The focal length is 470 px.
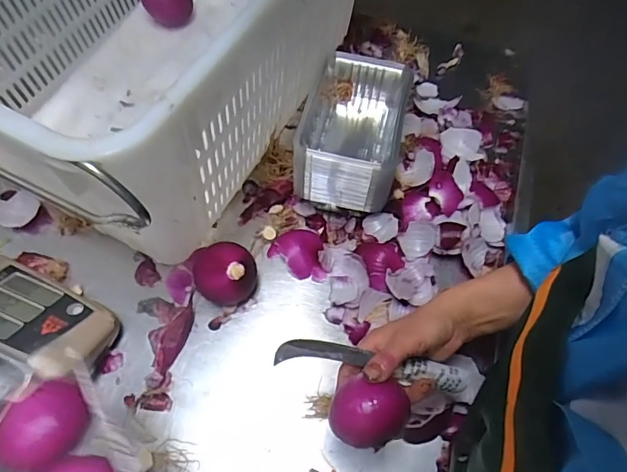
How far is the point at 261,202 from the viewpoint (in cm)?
66.7

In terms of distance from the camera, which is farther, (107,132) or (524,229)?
(107,132)

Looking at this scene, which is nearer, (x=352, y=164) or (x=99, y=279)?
(x=352, y=164)

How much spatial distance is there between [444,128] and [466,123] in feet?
0.125

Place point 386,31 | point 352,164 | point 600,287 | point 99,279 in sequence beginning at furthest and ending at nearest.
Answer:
point 386,31
point 99,279
point 352,164
point 600,287

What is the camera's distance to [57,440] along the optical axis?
13.71 inches

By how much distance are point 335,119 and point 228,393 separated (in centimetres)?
38.0

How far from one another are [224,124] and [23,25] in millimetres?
392

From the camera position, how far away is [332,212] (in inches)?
26.18

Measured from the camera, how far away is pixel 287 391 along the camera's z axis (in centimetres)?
55.5

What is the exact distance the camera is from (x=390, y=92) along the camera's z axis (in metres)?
0.621

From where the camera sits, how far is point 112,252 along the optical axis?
2.063ft

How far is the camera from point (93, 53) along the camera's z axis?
724mm

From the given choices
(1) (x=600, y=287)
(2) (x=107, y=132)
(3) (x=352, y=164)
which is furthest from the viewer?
(2) (x=107, y=132)

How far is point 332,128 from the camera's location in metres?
0.637

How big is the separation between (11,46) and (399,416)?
0.695m

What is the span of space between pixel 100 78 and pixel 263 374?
519mm

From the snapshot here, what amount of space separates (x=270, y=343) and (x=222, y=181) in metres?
0.212

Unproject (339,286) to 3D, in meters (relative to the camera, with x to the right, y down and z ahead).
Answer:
(0.034, 0.065, 0.602)

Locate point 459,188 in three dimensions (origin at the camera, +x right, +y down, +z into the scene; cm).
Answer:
(20.2, -6.6, 64.5)

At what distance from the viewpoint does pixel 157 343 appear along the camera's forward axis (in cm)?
55.8

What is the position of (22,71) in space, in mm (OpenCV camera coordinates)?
(-420, -238, 672)

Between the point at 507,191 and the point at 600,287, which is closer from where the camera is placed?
the point at 600,287
